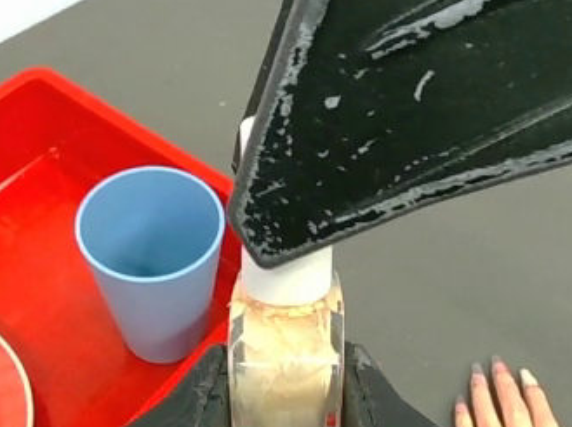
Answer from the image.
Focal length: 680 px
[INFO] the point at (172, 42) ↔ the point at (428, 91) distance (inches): 26.5
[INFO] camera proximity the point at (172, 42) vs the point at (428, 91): point at (428, 91)
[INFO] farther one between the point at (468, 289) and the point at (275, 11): point at (275, 11)
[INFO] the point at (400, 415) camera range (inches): 3.9
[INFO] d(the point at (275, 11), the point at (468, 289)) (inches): 15.6
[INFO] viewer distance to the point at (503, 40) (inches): 3.4
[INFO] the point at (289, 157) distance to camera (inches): 3.8
